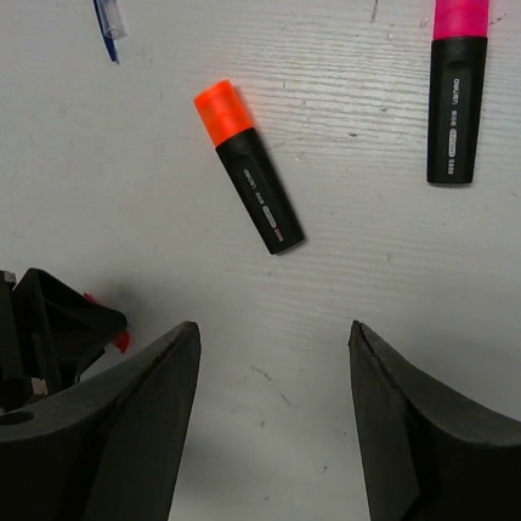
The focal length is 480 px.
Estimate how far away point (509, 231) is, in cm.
26.2
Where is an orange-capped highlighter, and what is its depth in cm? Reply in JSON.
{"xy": [222, 109], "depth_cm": 27.9}
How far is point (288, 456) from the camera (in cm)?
32.4
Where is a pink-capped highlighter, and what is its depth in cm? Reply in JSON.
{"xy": [459, 45], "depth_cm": 24.0}
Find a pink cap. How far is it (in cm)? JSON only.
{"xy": [462, 0], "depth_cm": 23.6}
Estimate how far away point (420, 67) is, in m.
0.260
